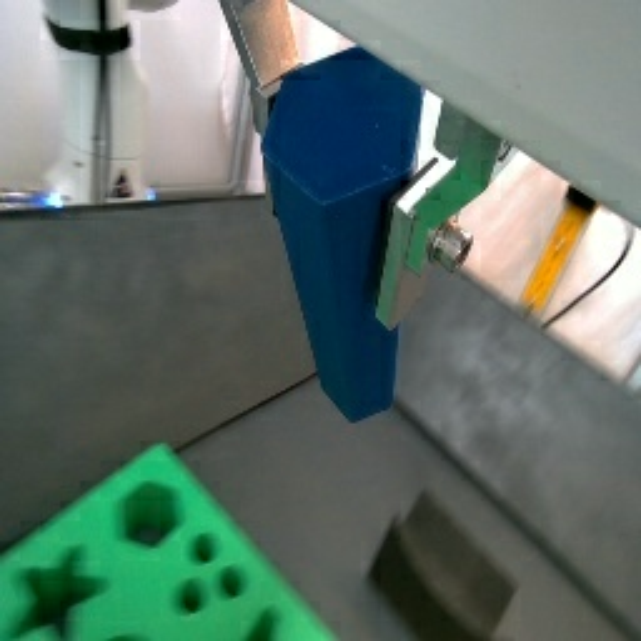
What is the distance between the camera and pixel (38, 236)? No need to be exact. 0.36 m
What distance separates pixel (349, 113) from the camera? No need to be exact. 0.12 m
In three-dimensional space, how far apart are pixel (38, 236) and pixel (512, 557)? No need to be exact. 0.59 m
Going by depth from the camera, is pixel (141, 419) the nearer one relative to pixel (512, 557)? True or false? true
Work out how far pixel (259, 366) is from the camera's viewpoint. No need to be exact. 0.53 m
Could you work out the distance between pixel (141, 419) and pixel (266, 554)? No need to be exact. 0.17 m
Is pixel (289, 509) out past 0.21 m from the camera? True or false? true
